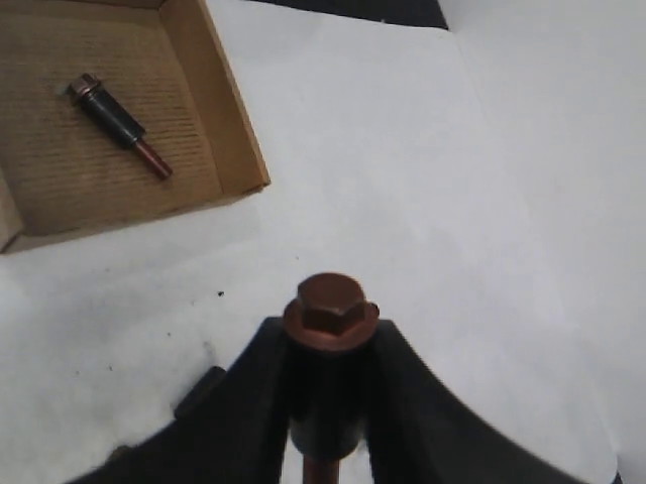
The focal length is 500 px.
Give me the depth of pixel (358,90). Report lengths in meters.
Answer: 0.469 meters
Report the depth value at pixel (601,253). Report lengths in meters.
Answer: 0.596 meters
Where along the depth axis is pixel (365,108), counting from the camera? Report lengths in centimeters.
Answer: 46.9 centimeters
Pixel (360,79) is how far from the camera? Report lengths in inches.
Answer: 18.8 inches
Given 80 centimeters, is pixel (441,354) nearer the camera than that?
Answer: yes
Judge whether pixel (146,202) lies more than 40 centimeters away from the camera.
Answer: no
